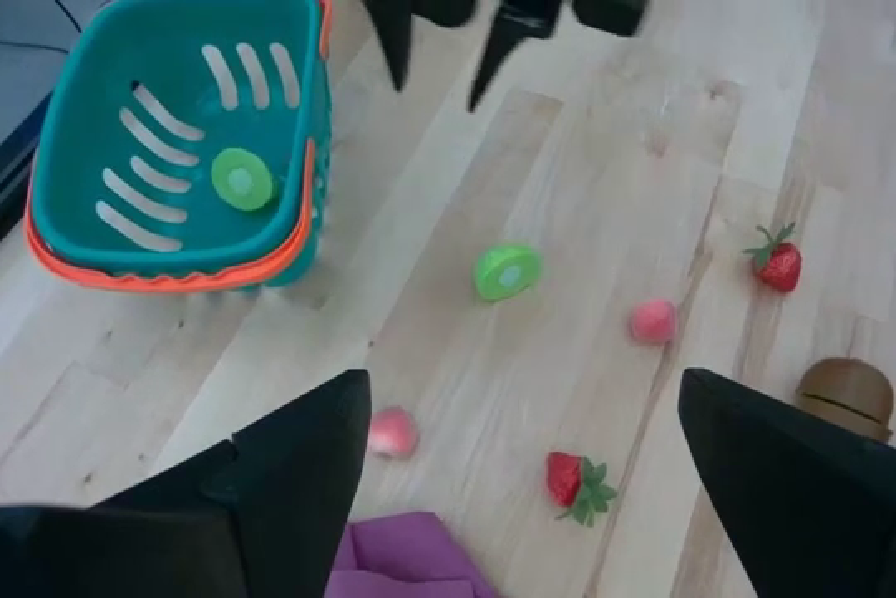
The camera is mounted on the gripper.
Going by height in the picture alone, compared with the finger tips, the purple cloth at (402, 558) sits lower.
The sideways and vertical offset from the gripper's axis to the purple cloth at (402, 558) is 5.7 cm to the left and 18.7 cm down.
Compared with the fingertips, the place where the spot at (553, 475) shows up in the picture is lower.
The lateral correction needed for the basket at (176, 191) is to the left.
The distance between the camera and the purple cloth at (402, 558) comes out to 30.7 cm.
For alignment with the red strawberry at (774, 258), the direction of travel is right.
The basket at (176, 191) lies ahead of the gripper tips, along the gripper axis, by 32.2 cm.
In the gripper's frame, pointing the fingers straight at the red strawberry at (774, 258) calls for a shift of 19.3 cm to the right and 4.2 cm down.
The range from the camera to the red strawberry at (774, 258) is 37.4 cm.
